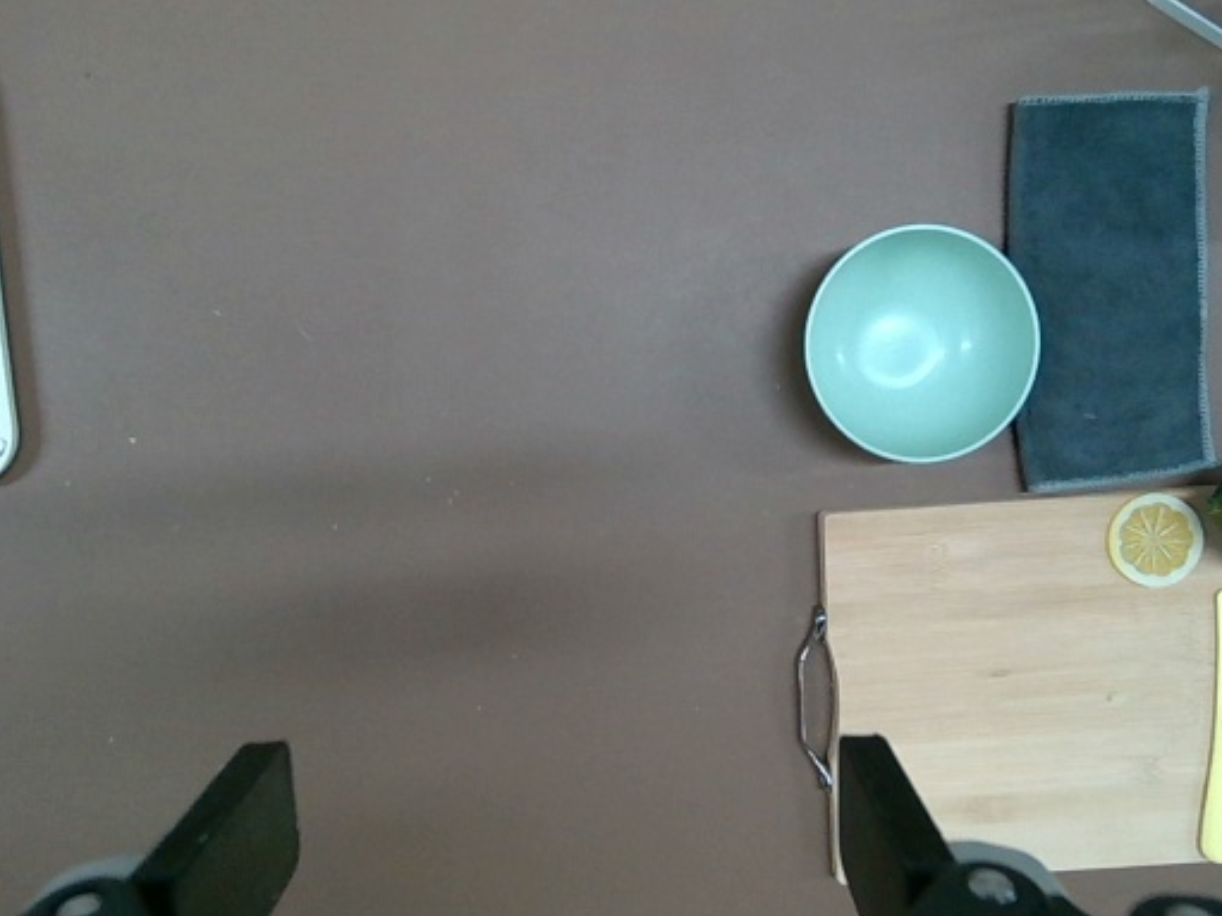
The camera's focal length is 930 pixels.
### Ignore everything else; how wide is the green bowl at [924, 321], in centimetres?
12.9 cm

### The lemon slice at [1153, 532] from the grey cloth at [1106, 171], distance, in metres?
0.223 m

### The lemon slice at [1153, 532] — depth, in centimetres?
56.3 cm

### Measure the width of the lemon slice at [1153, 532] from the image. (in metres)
0.058 m

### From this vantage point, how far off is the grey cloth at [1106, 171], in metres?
0.559 m

